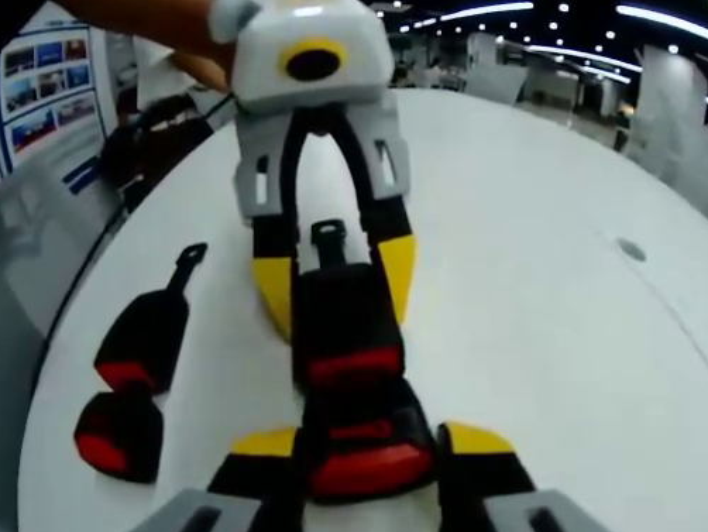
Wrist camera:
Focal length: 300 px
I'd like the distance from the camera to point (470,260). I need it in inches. I'd say 8.2in.
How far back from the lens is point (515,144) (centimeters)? Somewhere near 49.0cm.
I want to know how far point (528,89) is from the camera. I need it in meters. The camera is 4.236m from point (528,89).
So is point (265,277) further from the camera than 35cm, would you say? no
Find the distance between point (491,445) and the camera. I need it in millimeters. The depth is 75mm.
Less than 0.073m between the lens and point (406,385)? no
